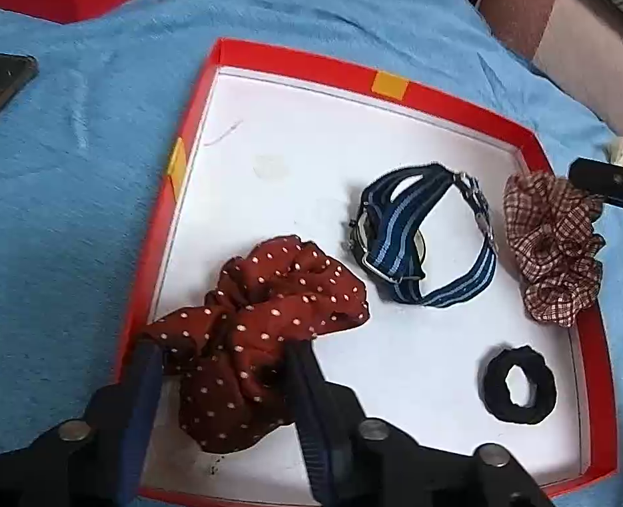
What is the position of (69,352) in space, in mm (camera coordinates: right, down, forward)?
(-98, 42, 144)

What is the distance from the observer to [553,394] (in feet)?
0.633

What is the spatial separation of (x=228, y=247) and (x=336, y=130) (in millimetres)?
117

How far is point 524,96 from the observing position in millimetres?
411

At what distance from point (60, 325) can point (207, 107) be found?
0.512 feet

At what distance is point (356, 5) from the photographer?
0.397m

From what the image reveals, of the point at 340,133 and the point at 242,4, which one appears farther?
the point at 242,4

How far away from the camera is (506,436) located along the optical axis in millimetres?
182

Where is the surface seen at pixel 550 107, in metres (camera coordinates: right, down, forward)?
(0.310, -0.174, 0.430)

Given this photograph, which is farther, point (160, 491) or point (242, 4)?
point (242, 4)

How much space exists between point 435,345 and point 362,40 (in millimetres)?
285

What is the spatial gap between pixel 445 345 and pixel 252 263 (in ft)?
0.353

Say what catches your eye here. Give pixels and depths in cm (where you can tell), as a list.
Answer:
- red-rimmed white tray (389, 87): 27.8 cm
- black hair tie (520, 385)
- blue striped band (422, 233)
- dark red polka-dot scrunchie (262, 307): 13.9 cm

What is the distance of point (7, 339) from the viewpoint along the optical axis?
13.7 centimetres

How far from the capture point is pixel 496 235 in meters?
0.253

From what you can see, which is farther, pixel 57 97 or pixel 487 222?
pixel 57 97

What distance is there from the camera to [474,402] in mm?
186

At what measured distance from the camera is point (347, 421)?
8.4 centimetres
